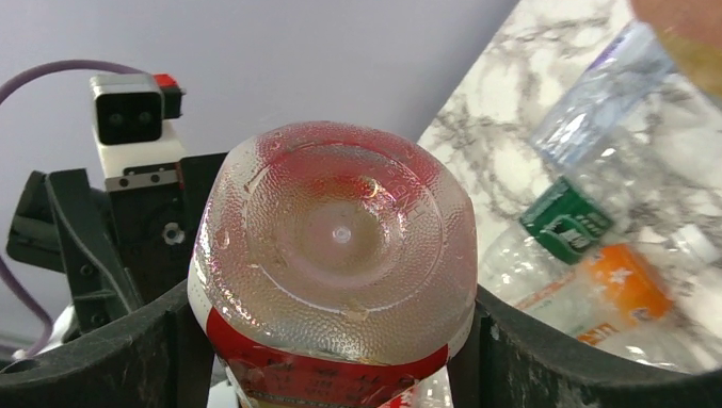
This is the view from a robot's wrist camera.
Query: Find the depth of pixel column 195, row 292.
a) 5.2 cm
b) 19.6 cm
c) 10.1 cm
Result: c
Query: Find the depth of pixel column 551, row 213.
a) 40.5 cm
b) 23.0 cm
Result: a
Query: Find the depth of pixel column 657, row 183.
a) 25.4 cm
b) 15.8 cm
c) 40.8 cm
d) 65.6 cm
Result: c
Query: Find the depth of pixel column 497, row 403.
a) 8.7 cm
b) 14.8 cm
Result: a
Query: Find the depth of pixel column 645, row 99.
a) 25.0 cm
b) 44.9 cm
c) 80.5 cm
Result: b
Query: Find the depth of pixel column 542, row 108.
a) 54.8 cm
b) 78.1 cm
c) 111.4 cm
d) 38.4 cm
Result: a
